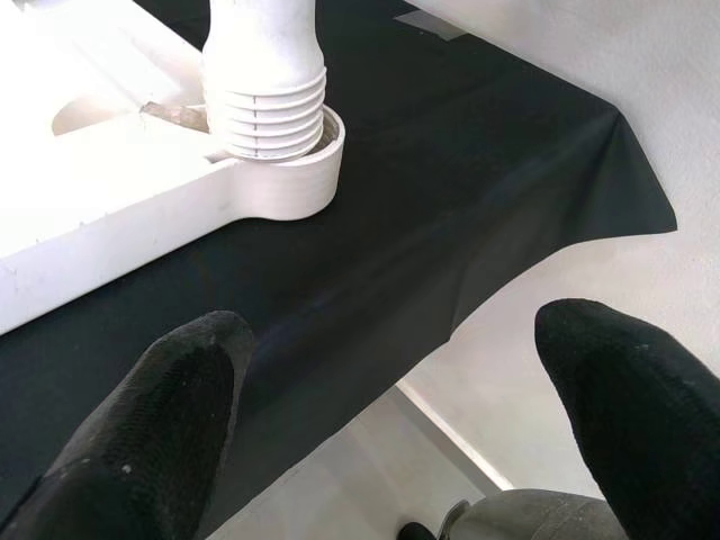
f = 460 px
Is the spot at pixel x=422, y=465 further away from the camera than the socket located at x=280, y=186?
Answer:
Yep
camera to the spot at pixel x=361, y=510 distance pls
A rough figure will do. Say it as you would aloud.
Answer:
Eighty-two centimetres
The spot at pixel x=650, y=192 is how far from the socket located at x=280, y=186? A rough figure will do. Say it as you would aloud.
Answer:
Thirty-two centimetres
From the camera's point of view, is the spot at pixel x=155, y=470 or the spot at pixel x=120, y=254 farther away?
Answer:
The spot at pixel x=120, y=254
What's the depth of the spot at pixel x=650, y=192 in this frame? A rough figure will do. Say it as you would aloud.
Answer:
Thirty-eight centimetres
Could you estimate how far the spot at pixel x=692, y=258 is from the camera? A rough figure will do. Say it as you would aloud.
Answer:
Forty-one centimetres
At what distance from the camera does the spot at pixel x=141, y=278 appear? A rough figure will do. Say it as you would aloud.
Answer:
Twenty-one centimetres
